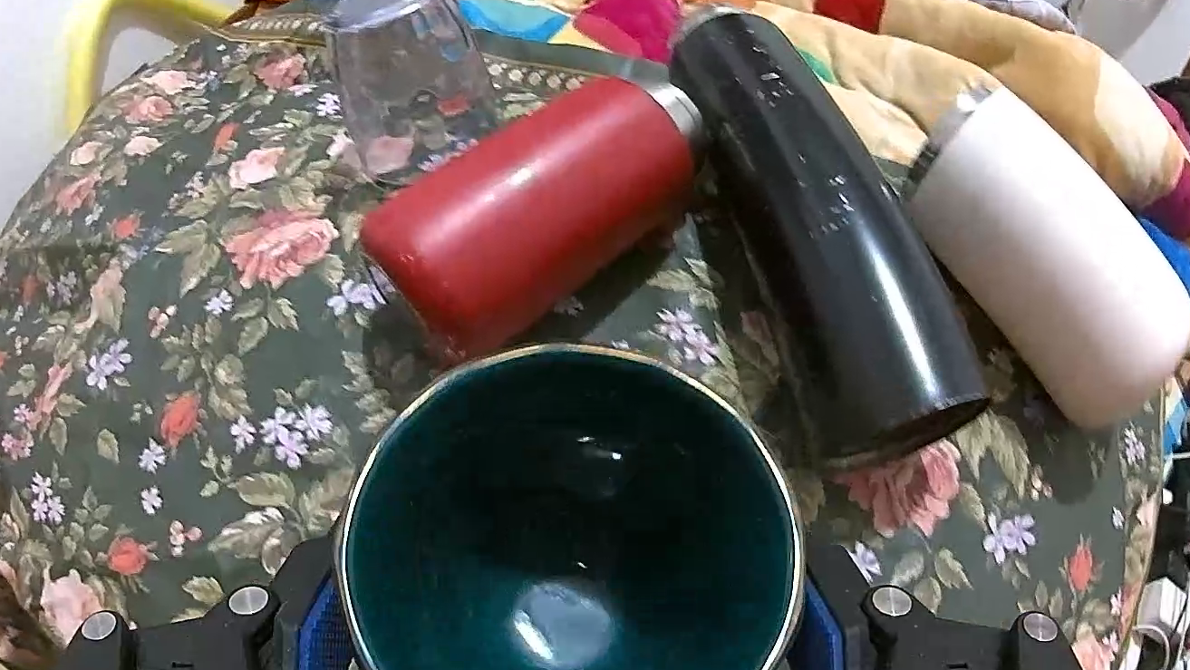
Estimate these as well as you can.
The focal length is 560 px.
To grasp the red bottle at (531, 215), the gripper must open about 6 centimetres.
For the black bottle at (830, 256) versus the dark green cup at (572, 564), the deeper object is the black bottle.
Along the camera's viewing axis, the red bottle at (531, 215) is 16 centimetres out.
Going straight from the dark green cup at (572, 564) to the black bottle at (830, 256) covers 11 centimetres.
